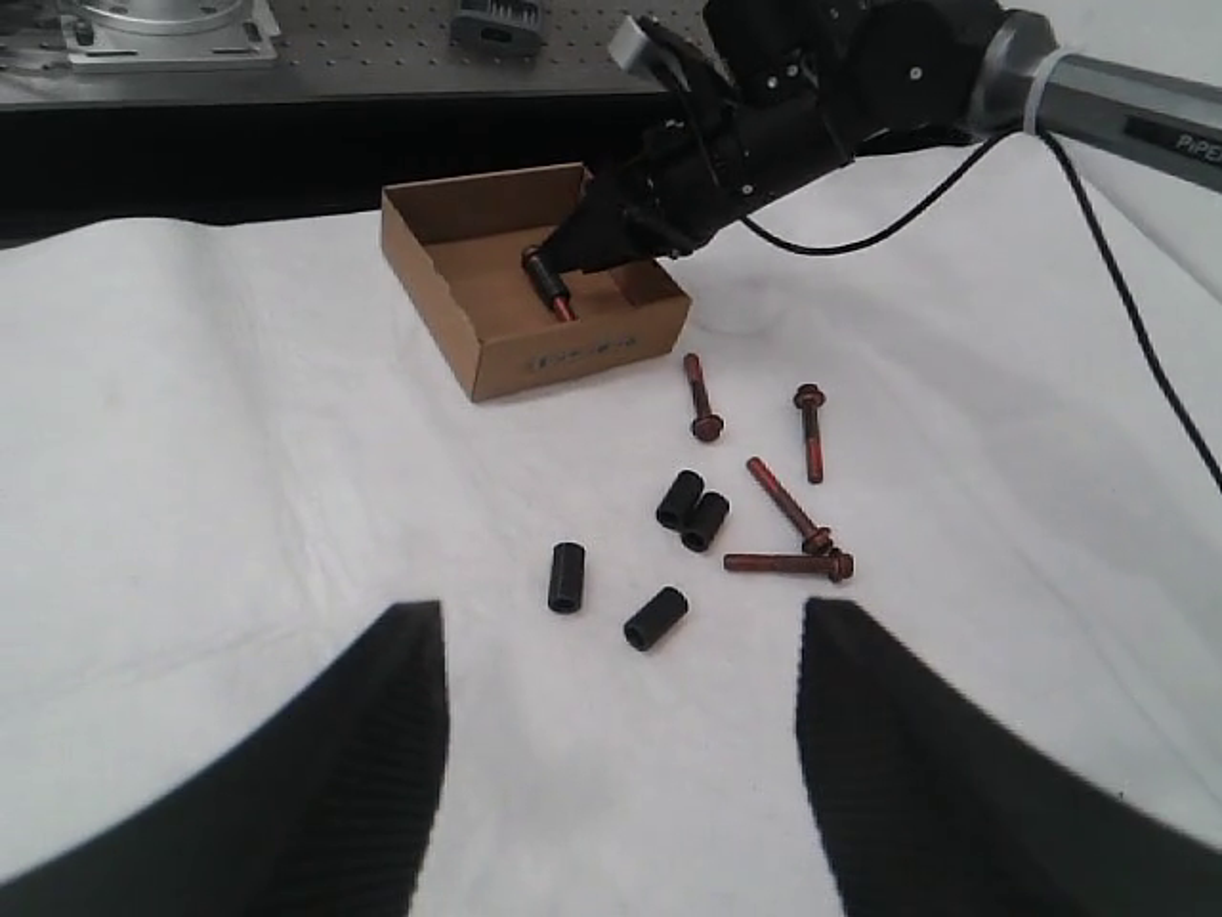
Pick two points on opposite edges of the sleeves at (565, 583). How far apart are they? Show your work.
Actual span ~ 3.7 cm
Endpoints: (564, 614), (568, 543)
Span in the image = sqrt((568 - 564)**2 + (614 - 543)**2) = 71 px
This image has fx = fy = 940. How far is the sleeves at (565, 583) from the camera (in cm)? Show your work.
Distance = focal length * actual span / span in the image = 940 * 3.7 / 71 = 49.0 cm
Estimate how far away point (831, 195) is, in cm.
83.2
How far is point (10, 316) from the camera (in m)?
0.539
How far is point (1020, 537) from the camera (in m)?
0.614
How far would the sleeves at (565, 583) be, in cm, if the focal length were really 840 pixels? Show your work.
Distance = focal length * actual span / span in the image = 840 * 3.7 / 71 = 43.8 cm
